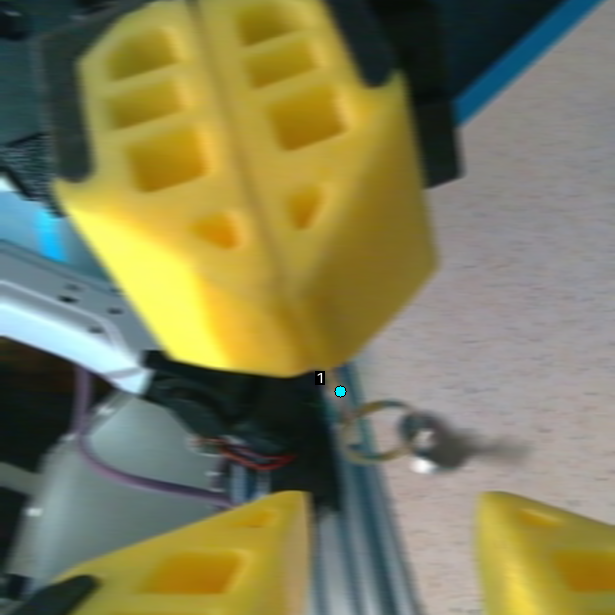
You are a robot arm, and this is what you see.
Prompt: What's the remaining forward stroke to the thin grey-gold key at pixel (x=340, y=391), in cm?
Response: For the fingertips to be even with the thin grey-gold key at pixel (x=340, y=391), the arm must advance 31.3 centimeters.

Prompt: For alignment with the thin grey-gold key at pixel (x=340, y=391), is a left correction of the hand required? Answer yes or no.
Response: Yes.

